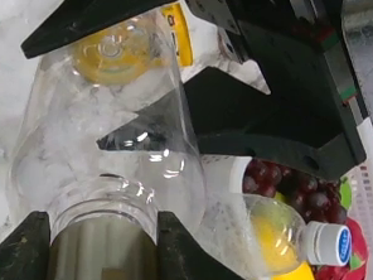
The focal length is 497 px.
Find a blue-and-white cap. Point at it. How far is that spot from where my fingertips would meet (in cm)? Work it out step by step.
Where the fingertips would meet: at (103, 224), depth: about 14.9 cm
Blue-and-white cap: at (330, 241), depth: about 35.1 cm
Ahead = object depth - fingertip depth = 35.1 - 14.9 = 20.2 cm
Right of the fingertips: about 15.4 cm
Down from the fingertips: about 3.9 cm
Distance = sqrt(ahead^2 + right^2 + down^2) = sqrt(20.2^2 + 15.4^2 + 3.9^2) = 25.7 cm
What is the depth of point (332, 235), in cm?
35.2
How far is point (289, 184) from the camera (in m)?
0.548
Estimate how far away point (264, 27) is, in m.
0.185
